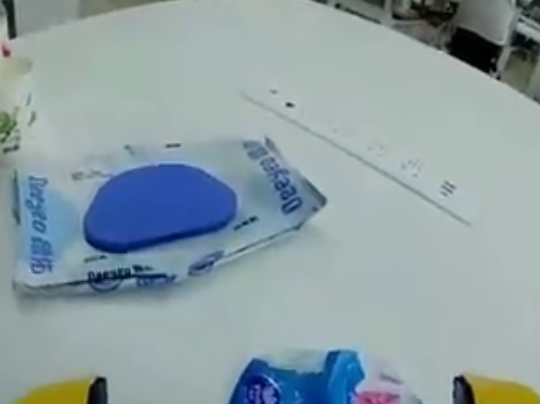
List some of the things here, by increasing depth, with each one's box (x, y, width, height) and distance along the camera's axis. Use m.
1. white wet wipes pack: [14, 138, 312, 155]; 0.282 m
2. white power strip: [241, 87, 234, 138]; 0.370 m

